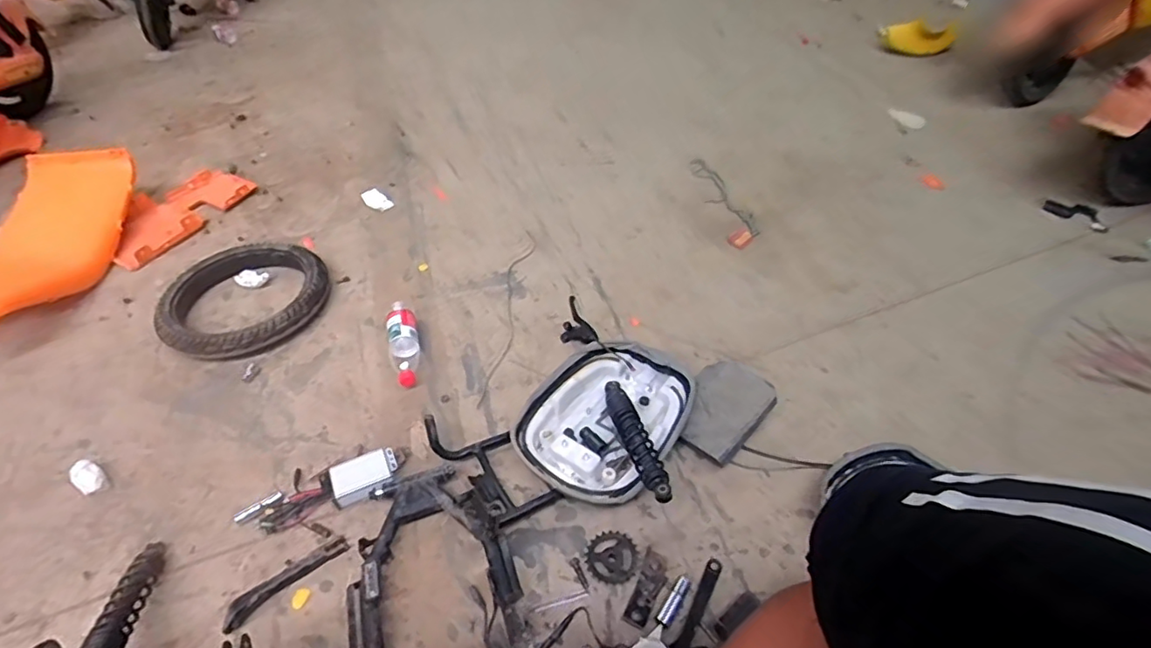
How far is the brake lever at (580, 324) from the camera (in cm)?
129.0
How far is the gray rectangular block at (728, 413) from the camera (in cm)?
104.6
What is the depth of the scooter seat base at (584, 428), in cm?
107.6
